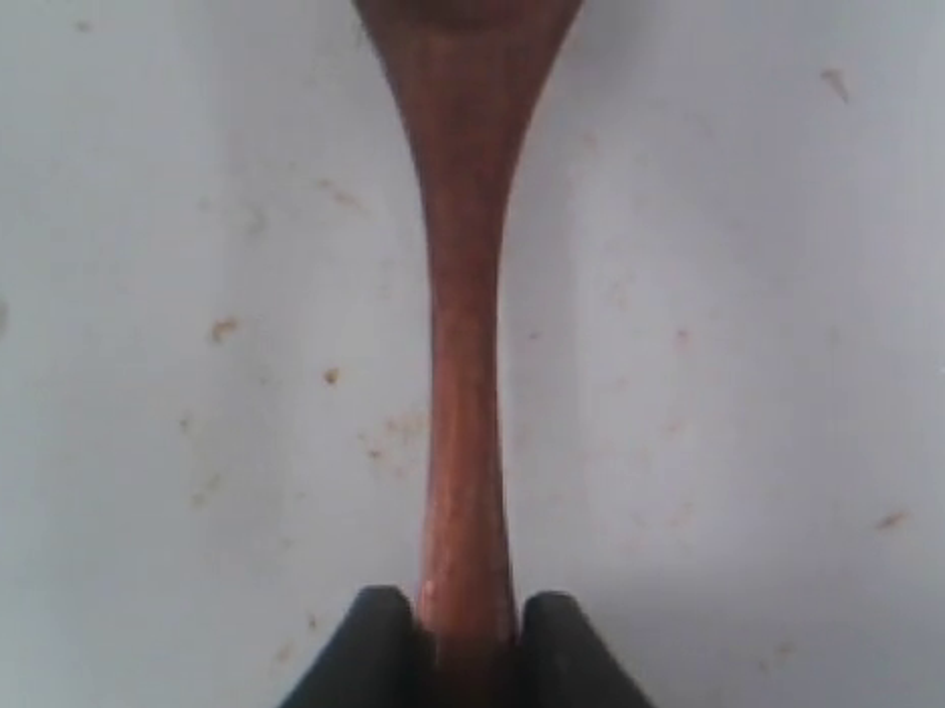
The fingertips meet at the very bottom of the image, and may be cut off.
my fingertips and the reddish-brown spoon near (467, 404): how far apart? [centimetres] 3.8 centimetres from the fingertips.
